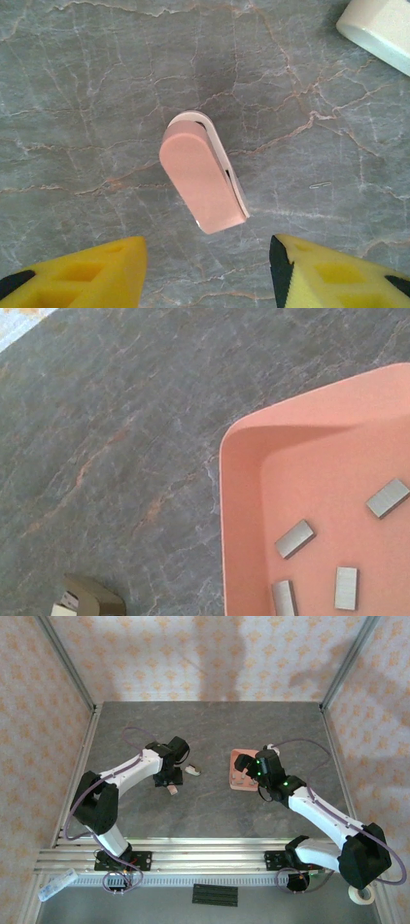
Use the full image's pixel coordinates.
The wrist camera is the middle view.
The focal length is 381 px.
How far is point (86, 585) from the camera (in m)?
0.305
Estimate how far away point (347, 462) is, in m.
0.245
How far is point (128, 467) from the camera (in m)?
0.349
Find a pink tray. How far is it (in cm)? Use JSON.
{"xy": [240, 562], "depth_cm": 23.0}
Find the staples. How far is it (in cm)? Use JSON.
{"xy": [347, 589], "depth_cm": 21.8}
